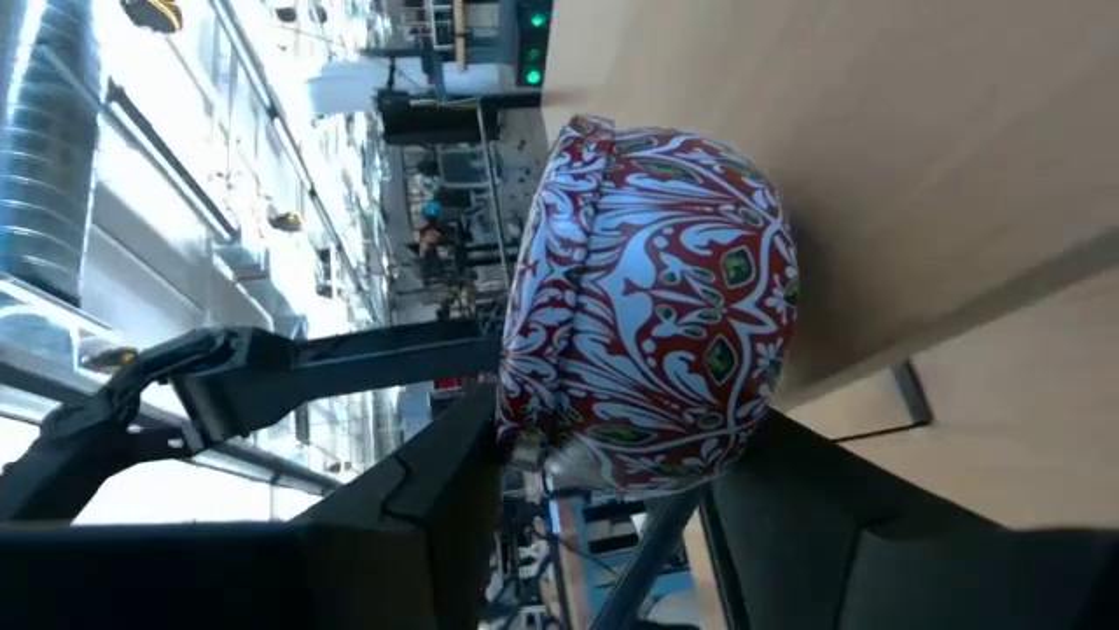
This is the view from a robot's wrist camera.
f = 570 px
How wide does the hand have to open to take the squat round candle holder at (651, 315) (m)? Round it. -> 0.04 metres.
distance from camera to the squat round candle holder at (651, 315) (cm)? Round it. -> 8 centimetres.
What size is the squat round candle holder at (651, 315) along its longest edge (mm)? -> 56 millimetres.
